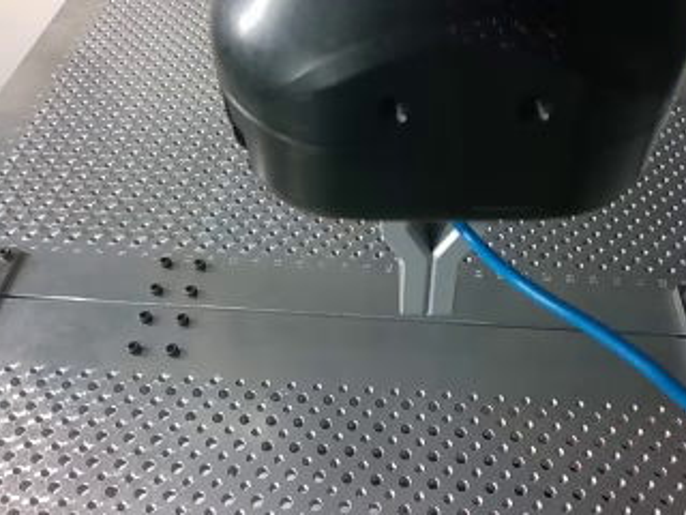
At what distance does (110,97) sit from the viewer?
754 millimetres

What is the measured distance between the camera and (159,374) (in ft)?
1.68

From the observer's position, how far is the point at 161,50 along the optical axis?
81.5 centimetres

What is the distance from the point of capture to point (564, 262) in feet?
1.89

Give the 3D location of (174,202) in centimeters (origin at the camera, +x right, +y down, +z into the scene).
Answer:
(-16.2, -5.2, 63.9)

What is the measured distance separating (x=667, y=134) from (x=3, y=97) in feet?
2.40

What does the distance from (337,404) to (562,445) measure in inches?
6.60

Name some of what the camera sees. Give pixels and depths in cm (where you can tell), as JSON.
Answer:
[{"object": "perforated worktop", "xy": [183, 451], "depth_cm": 46.9}, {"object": "blue cable", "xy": [599, 337]}]

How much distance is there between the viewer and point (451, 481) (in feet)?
1.47

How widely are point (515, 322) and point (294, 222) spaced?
0.736 feet

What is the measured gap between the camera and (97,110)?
0.74 m

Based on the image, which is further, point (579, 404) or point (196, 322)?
point (196, 322)

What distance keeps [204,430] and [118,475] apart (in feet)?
0.21

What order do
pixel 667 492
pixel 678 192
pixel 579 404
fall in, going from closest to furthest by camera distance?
pixel 667 492 → pixel 579 404 → pixel 678 192

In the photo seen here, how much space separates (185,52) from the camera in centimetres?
81.2

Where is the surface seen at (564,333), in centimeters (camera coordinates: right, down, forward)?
(18.3, 6.3, 52.7)

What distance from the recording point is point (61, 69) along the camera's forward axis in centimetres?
79.0

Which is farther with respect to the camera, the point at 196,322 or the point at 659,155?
the point at 659,155
